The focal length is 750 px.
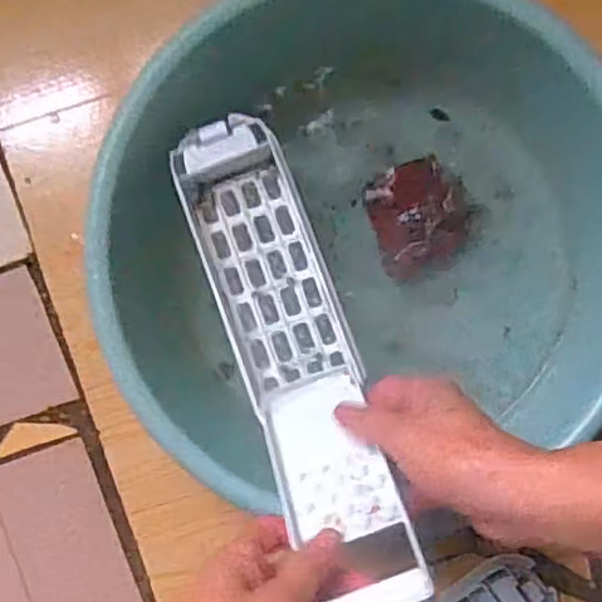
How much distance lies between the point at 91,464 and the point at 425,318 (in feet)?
0.898

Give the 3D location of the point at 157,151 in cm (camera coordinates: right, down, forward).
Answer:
(-8.5, -8.8, 47.5)

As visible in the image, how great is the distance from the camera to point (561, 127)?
0.516m

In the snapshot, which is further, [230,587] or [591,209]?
[591,209]

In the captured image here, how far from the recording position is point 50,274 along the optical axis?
1.890 ft

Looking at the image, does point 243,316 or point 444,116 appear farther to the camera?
point 444,116

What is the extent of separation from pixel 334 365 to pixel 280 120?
17.8 centimetres

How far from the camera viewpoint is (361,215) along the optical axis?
1.752 ft

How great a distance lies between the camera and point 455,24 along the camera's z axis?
20.46 inches

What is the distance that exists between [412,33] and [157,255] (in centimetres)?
22.7

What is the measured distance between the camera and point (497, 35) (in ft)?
1.701

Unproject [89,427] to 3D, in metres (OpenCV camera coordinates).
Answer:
(-0.158, 0.097, 0.569)

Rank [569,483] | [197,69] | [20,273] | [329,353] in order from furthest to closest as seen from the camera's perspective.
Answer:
1. [20,273]
2. [197,69]
3. [329,353]
4. [569,483]

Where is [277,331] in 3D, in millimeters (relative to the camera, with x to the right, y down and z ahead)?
(-14, 19, 462)

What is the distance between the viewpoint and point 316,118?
52.8 cm

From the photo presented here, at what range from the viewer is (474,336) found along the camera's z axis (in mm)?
531

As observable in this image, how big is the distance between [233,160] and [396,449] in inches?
8.44

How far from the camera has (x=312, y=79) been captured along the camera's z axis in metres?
0.525

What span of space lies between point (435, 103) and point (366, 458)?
0.264 meters

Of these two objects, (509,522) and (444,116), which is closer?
(509,522)

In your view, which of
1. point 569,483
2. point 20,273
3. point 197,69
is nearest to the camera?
point 569,483

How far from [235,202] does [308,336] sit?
9.9 centimetres

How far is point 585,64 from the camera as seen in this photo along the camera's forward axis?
0.436 m
